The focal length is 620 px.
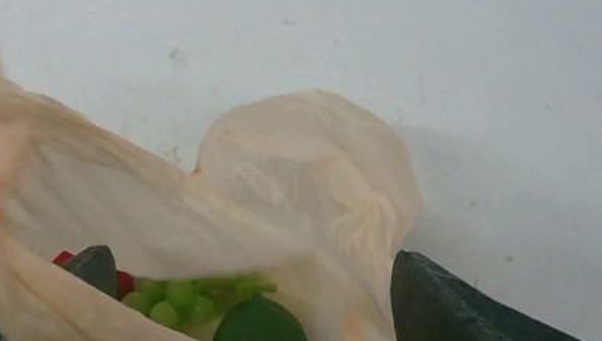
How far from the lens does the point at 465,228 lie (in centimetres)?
44.4

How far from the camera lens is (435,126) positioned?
0.480 m

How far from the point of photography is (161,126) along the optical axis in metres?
0.525

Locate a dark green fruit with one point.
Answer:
(265, 335)

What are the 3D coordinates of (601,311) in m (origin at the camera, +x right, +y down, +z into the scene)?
(0.192, 0.091, 0.406)

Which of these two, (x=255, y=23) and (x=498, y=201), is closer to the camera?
(x=498, y=201)

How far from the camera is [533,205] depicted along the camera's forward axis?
0.442 metres

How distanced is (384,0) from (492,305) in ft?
1.510

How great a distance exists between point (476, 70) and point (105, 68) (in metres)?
0.322

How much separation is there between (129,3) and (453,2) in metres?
0.297

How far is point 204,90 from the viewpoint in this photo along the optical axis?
0.532 meters

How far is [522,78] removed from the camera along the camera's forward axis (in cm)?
48.4

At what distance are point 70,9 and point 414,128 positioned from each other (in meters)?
0.357

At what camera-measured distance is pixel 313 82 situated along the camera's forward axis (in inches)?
20.30

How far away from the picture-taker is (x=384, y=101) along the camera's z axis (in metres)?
0.497

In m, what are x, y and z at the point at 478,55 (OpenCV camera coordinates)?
(0.138, -0.090, 0.498)
